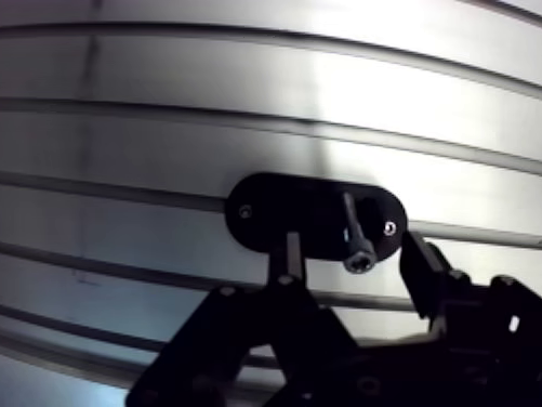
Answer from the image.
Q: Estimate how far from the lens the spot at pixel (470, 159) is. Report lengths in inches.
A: 9.4 inches, roughly.
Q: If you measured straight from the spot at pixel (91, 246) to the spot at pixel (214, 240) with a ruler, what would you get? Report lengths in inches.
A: It comes to 3.2 inches.
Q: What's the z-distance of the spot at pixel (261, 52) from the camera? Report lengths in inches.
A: Approximately 8.9 inches.
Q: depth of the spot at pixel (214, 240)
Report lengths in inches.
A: Looks like 9.6 inches.
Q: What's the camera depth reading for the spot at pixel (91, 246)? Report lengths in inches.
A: About 9.7 inches from the camera.
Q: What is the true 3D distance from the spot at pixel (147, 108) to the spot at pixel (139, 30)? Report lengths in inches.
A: It comes to 1.9 inches.
